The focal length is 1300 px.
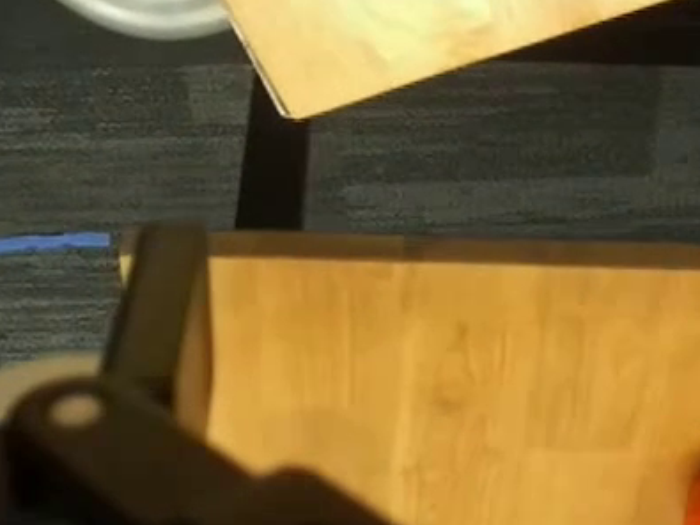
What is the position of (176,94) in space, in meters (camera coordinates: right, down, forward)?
(-0.212, -0.206, 1.591)

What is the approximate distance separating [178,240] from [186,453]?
45 millimetres

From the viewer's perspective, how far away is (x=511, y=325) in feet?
2.351

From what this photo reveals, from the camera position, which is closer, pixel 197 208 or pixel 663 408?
pixel 663 408

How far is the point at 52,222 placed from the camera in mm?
1738

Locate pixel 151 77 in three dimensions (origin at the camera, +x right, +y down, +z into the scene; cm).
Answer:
(-23.9, -22.4, 157.0)

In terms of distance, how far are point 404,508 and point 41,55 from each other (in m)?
0.911

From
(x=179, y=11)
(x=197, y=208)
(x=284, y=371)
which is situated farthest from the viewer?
(x=197, y=208)

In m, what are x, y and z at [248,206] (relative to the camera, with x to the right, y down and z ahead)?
(-0.066, -0.037, 0.850)

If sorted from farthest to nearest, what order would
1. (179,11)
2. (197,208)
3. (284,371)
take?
(197,208) > (284,371) > (179,11)

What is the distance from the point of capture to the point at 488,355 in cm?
73.5

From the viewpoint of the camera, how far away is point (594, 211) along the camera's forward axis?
5.580 feet

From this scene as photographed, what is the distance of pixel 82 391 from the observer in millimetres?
114

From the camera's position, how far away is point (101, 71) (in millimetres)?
1565

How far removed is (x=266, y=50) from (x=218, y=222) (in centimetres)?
133.8

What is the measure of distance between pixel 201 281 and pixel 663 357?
627 millimetres

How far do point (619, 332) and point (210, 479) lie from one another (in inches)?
25.27

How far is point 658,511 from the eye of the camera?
83.7cm

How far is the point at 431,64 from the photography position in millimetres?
408

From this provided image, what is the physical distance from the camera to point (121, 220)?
173.2 centimetres

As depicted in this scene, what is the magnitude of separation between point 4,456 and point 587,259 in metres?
0.603
